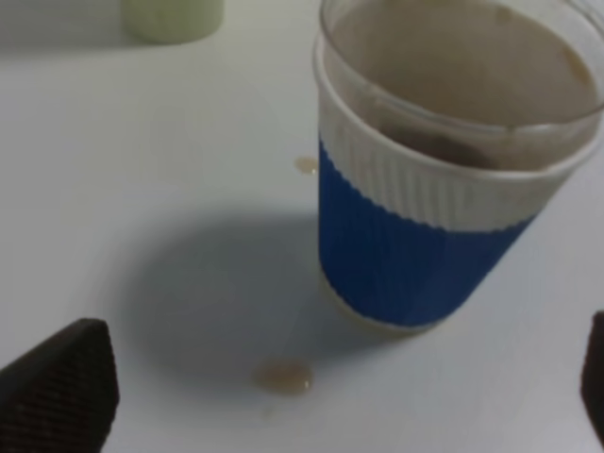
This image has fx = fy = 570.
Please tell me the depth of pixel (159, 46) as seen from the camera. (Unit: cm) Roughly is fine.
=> 30 centimetres from the camera.
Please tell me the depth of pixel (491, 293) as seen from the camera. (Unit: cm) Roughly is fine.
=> 22 centimetres from the camera.
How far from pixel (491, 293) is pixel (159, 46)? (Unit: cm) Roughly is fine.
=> Close to 21 centimetres.
